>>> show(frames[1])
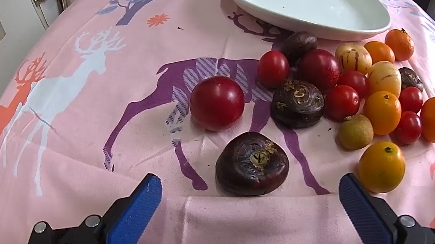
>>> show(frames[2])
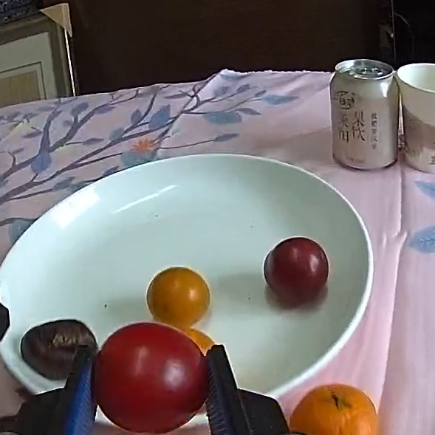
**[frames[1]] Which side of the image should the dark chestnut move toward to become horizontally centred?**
left

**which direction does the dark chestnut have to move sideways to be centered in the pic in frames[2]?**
right

